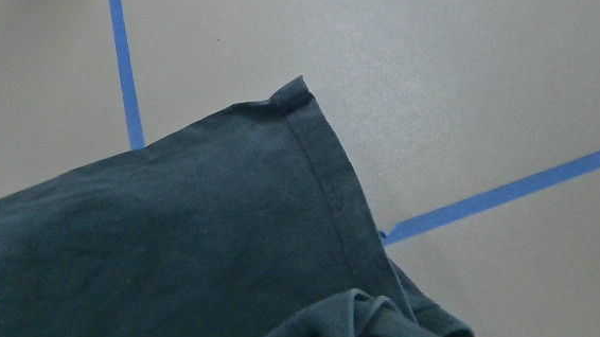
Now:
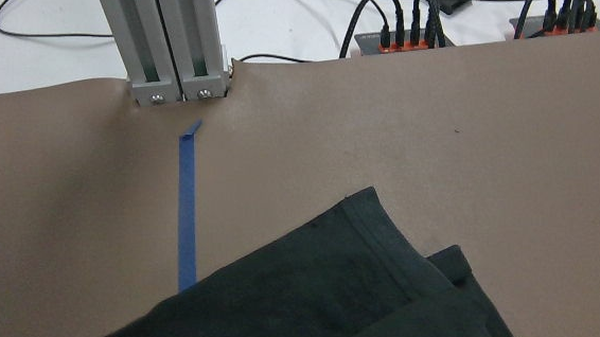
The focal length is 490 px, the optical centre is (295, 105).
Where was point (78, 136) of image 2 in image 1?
out of view
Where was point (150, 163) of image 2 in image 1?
out of view
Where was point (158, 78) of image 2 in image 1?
out of view
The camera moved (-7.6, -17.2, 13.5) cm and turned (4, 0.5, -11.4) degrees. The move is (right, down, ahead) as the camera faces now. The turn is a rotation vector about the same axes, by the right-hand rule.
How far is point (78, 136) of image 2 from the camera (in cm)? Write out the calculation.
Match in image 1: out of view, so can't triangulate
Estimated depth: about 33.1 cm
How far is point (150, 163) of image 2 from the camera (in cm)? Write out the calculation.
Match in image 1: out of view, so can't triangulate
Estimated depth: about 32.0 cm
